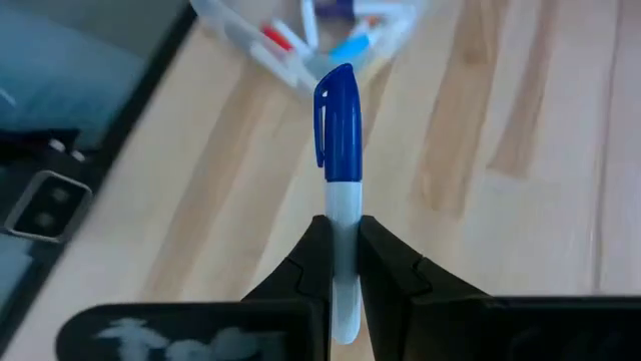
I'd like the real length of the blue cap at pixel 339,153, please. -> 38 millimetres.
